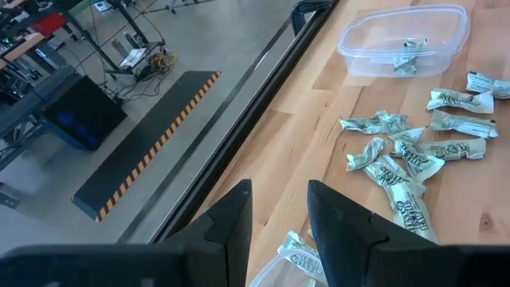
1. In the gripper's camera frame: up or down to point at the squarish container at (376,35)?
up
2. How much left-right adjustment before the fingers are lined up with the squarish container at (376,35)? I need it in centimetres.
right 17.7 centimeters
3. how to center the jaws on the packet at (445,98)? left or right, up or down, how much
I need it in centimetres.
right 20.0 centimeters / up 0.7 centimeters
